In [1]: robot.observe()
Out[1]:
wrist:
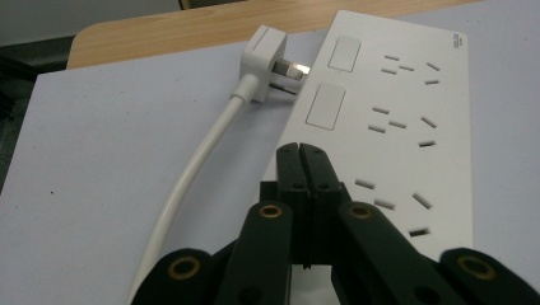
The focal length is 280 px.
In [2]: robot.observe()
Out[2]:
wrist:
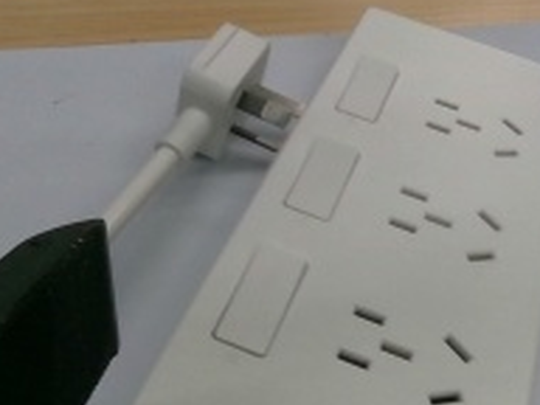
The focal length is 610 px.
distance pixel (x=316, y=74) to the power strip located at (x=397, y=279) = 11 centimetres
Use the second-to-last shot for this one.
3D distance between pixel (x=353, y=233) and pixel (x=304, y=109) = 9 centimetres
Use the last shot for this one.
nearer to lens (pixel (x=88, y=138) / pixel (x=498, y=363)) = pixel (x=498, y=363)
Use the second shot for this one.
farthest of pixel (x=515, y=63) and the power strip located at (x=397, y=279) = pixel (x=515, y=63)
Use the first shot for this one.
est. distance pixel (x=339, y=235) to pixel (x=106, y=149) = 14 centimetres
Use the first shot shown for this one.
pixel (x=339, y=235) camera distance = 7 centimetres
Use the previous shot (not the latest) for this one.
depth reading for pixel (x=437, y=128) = 13 centimetres
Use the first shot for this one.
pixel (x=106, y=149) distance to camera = 16 centimetres
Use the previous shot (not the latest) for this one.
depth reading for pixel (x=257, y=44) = 15 centimetres
